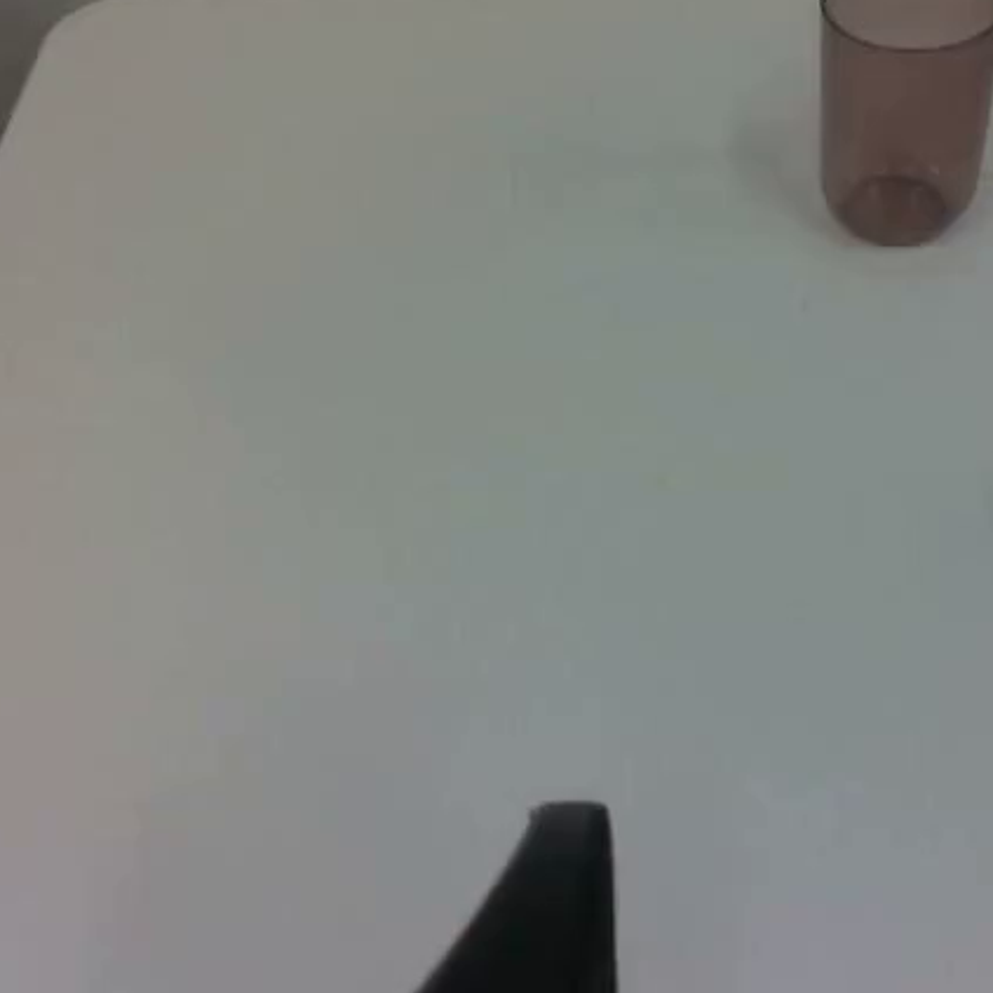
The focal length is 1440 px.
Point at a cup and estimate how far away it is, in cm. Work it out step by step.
Pixel: (912, 90)
Opposite edges: (820, 96), (991, 96)
Span in pixels = 991 − 820 = 171 px
True span ≈ 6.4 cm
Depth = focal length × true span ÷ span in pixels = 1440 × 6.4 ÷ 171 = 53.9 cm
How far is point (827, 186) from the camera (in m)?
0.60
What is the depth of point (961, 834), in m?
0.42
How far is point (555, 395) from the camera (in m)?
0.55
